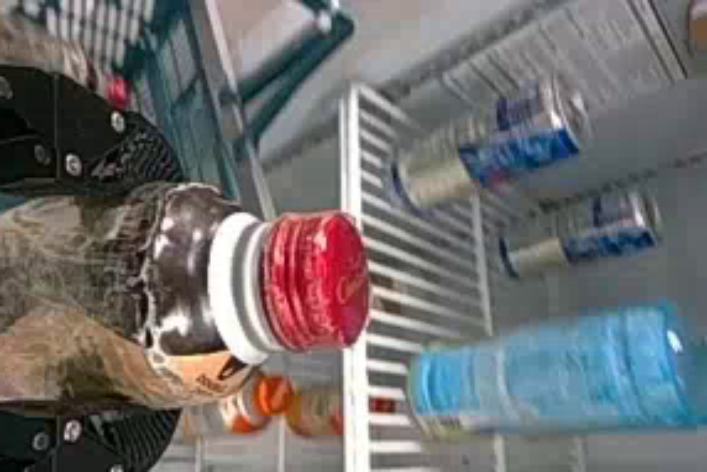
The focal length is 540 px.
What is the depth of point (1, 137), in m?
0.119
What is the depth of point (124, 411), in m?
0.139
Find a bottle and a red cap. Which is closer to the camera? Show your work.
Bottle: at (614, 369), depth ≈ 27.1 cm
Red cap: at (317, 275), depth ≈ 11.6 cm
Comparison: 11.6 < 27.1
Closer to the camera: red cap
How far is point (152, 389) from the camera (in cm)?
13.0
